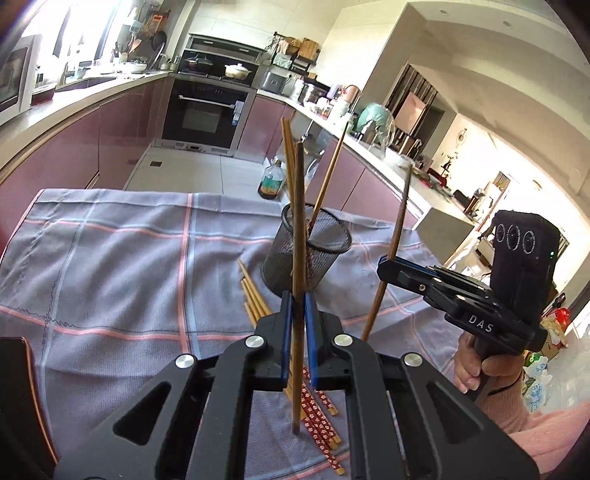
From the camera's viewpoint, the closer of the wooden chopstick at pixel <299, 222> and the grey checked cloth at pixel <129, 266> is the wooden chopstick.
From the camera's viewpoint, the closer of pixel <238, 81> and pixel <363, 57> is pixel <363, 57>.
From the camera's viewpoint, the closer of pixel <377, 377> and pixel <246, 187> is pixel <377, 377>.
From the camera's viewpoint, the closer of pixel <268, 155> and pixel <172, 390> is pixel <172, 390>.
The grey checked cloth at pixel <129, 266> and pixel <268, 155> are 238cm apart.
The distance from the camera to pixel <331, 61> comes out to 191cm.
Between pixel <377, 377> and the wooden chopstick at pixel <299, 222>, the distance is 8cm.
Pixel <172, 390> and pixel <363, 57> sit about 227cm from each other.
